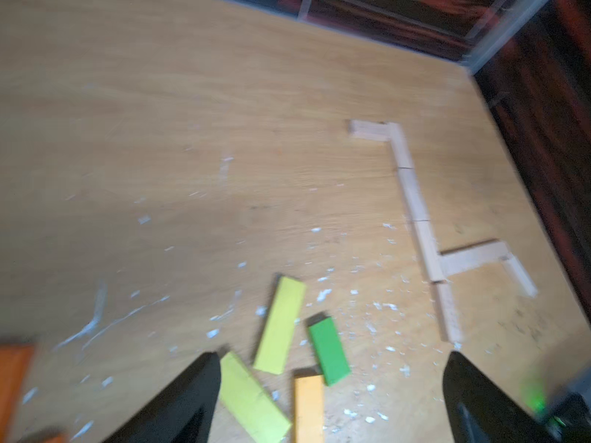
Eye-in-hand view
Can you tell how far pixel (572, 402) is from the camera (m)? 0.340
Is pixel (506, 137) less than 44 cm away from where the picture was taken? no
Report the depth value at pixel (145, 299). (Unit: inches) 10.0
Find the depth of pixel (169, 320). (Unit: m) 0.254
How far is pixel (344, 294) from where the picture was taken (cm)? 31.2
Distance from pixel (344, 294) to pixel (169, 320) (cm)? 19.2
